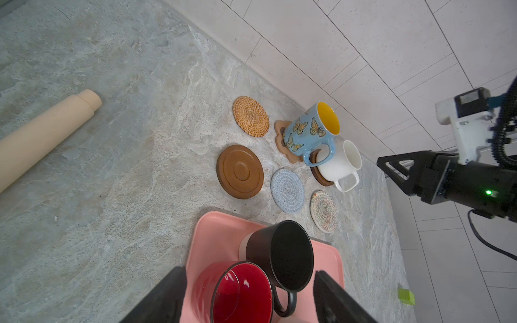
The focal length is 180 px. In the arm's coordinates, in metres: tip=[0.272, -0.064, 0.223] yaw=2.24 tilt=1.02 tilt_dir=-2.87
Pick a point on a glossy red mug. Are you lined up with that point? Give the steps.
Glossy red mug: pixel (237, 293)
Where the gripper would land if lowered vertically: (165, 269)
Error right in the picture ≈ 0.114 m
Error up in the picture ≈ -0.035 m
Picture right, in the arm's axes = (cos(yaw), sin(yaw)) = (cos(2.24), sin(2.24)) = (-0.620, 0.784)
Picture up, in the arm's axes = (-sin(yaw), cos(yaw)) = (-0.784, -0.620)
Move = error right * picture right + error up * picture up = 0.114 * (-0.620, 0.784) + (-0.035) * (-0.784, -0.620) = (-0.043, 0.111) m
New position = tip + move = (0.272, -0.064) + (-0.043, 0.111) = (0.229, 0.047) m
Length of the move = sqrt((-0.043)^2 + 0.111^2) = 0.119 m
Lined up (within 0.02 m)? 0.119 >= 0.02, so no
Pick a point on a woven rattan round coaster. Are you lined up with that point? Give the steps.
Woven rattan round coaster: pixel (250, 120)
Where the gripper would land if lowered vertically: (165, 269)
Error right in the picture ≈ 0.139 m
Error up in the picture ≈ 0.305 m
Picture right, in the arm's axes = (cos(yaw), sin(yaw)) = (cos(2.24), sin(2.24)) = (-0.620, 0.784)
Picture up, in the arm's axes = (-sin(yaw), cos(yaw)) = (-0.784, -0.620)
Move = error right * picture right + error up * picture up = 0.139 * (-0.620, 0.784) + 0.305 * (-0.784, -0.620) = (-0.325, -0.080) m
New position = tip + move = (0.272, -0.064) + (-0.325, -0.080) = (-0.053, -0.144) m
Length of the move = sqrt((-0.325)^2 + (-0.080)^2) = 0.335 m
Lined up (within 0.02 m)? 0.335 >= 0.02, so no
